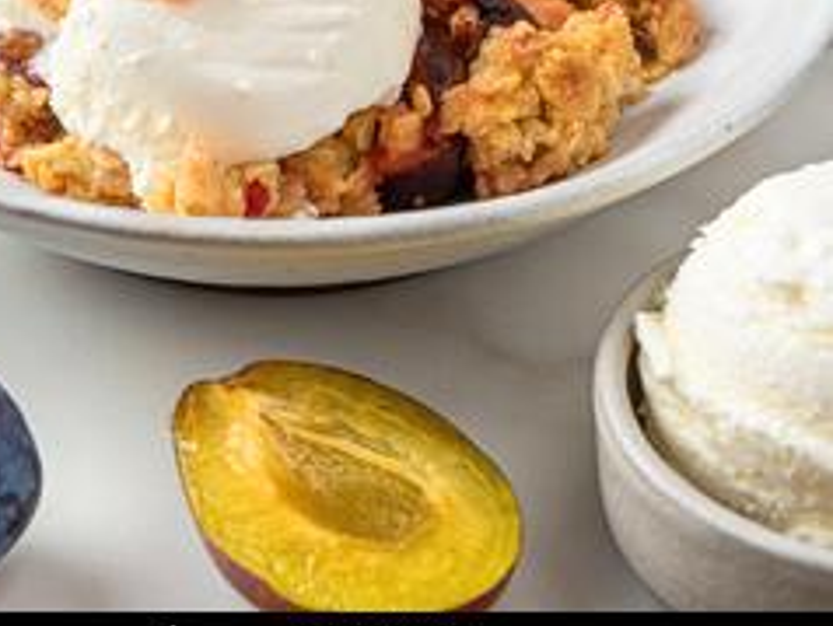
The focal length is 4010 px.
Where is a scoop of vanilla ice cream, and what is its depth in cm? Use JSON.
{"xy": [229, 29], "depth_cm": 65.1}
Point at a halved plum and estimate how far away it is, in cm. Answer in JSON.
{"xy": [341, 494], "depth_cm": 60.0}
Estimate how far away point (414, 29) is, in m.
0.666
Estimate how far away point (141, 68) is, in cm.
64.4
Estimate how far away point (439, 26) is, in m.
0.676
